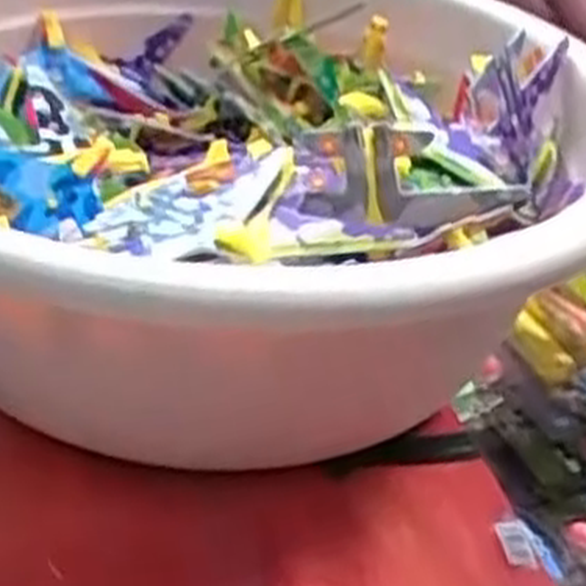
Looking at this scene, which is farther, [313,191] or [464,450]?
[464,450]

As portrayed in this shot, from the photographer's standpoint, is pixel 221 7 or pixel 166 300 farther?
pixel 221 7

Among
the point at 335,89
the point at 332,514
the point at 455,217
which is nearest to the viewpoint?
the point at 455,217

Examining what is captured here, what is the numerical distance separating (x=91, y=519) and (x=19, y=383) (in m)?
0.05

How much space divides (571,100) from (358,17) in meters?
0.11

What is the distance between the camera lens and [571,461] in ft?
2.36

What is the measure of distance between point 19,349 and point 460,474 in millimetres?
174

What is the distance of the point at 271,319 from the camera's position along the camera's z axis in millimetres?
287

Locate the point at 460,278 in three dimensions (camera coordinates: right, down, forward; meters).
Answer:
(0.046, -0.004, 0.303)

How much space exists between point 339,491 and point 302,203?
0.358 feet

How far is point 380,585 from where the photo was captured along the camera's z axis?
1.177ft

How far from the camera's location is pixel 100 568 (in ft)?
1.15

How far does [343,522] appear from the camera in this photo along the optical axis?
381 millimetres

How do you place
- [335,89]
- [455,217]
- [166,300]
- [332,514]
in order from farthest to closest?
[335,89], [332,514], [455,217], [166,300]

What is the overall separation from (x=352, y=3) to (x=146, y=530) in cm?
26.4

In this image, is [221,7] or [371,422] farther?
[221,7]

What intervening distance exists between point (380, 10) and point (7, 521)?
0.959 ft

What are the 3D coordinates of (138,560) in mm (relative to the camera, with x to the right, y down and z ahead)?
(-51, 88, 355)

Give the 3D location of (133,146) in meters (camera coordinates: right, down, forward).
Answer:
(-0.068, -0.063, 0.465)

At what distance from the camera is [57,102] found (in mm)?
447

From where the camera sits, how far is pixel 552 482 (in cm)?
75.2

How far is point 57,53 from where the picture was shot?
1.662ft

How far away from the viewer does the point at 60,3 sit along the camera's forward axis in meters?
0.53
